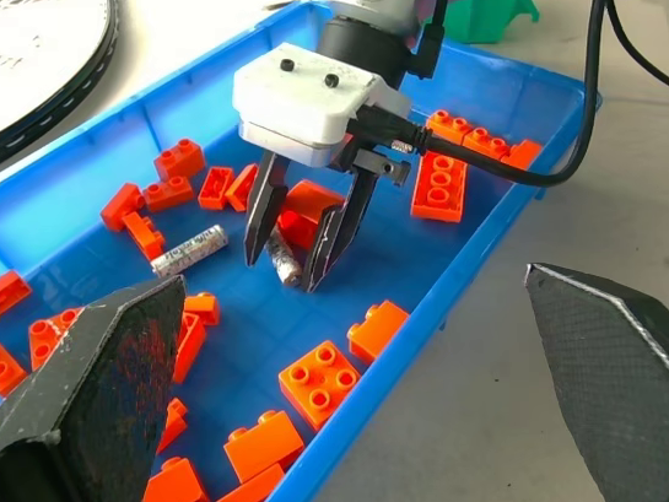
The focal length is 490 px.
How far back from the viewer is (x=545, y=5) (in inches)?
18.44

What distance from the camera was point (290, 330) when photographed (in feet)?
0.806

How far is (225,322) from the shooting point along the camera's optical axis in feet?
0.818

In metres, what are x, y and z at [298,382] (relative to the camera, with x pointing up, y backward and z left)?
(-0.057, -0.208, 0.015)

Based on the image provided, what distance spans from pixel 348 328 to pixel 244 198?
108 millimetres

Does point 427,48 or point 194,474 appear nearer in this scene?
point 194,474

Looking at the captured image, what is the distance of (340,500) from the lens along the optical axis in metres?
0.197

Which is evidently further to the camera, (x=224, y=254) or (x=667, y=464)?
(x=224, y=254)

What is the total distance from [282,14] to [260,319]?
223 millimetres

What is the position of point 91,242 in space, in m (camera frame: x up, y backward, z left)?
(0.005, -0.287, 0.148)

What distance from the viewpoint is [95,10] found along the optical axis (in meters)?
0.473

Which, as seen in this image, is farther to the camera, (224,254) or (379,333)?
(224,254)

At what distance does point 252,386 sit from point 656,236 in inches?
9.69

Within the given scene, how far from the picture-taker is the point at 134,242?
0.287 meters

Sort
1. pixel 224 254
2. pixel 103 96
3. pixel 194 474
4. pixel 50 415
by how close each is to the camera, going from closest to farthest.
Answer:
pixel 50 415, pixel 194 474, pixel 224 254, pixel 103 96

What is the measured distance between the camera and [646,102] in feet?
1.217

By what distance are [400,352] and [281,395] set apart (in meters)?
0.068

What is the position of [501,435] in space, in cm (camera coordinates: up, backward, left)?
(-8.3, -21.7, -7.5)

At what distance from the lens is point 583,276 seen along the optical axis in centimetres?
8.7

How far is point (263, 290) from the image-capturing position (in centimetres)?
26.2

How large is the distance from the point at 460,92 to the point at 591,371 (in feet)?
0.920

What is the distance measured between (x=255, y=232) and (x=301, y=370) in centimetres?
8.1

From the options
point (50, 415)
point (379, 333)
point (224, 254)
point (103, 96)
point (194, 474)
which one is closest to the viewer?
point (50, 415)
